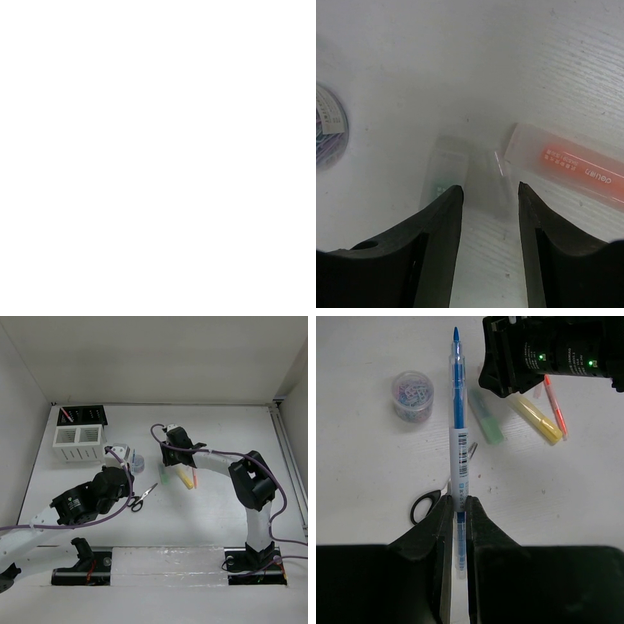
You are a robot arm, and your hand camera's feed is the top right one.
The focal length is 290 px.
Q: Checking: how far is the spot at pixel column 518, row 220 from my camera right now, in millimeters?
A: I'd say 166 mm.
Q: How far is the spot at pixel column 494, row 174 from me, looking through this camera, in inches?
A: Somewhere near 6.5 in.
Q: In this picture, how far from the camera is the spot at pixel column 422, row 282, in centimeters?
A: Depth: 7.2 cm.
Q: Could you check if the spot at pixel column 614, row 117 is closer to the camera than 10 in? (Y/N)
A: Y.
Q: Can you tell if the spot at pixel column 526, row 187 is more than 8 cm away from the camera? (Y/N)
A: Y.
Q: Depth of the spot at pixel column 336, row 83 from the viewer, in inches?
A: That's 7.1 in.
